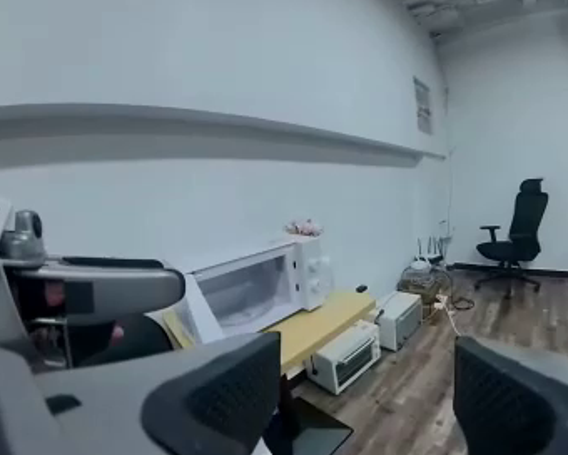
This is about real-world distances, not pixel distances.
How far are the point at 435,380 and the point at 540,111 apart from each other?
2.880 m

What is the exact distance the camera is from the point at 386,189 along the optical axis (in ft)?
6.396

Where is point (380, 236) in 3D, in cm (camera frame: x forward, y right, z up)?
(189.1, 74.9, -7.7)

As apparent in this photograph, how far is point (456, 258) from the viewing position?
2.632m

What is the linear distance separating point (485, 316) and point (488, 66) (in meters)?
2.829

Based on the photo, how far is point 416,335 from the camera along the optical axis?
1.618m

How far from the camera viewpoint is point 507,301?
5.380 feet

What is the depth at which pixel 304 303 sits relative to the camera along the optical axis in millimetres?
852

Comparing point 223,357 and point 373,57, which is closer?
point 223,357

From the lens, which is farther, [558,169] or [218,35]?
[558,169]

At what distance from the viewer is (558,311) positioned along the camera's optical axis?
120.3cm

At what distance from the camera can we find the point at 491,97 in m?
2.006

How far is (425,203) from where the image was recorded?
7.772ft

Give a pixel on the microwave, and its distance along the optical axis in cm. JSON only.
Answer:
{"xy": [244, 281], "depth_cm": 101.5}

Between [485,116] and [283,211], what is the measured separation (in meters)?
2.664

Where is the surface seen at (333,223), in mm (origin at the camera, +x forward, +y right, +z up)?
(1574, 305, 26)

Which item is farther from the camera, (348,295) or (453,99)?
(453,99)

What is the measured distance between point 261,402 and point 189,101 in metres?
1.025
